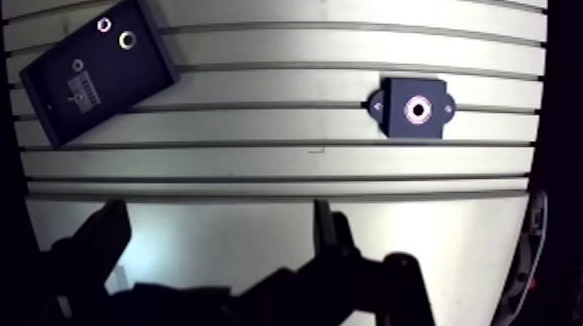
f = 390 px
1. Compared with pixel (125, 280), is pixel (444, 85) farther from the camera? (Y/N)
N
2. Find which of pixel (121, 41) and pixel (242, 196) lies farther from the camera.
pixel (242, 196)
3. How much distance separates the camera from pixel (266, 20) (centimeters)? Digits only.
44.0
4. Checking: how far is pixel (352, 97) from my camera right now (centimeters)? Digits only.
47.3
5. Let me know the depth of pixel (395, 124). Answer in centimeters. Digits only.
45.9
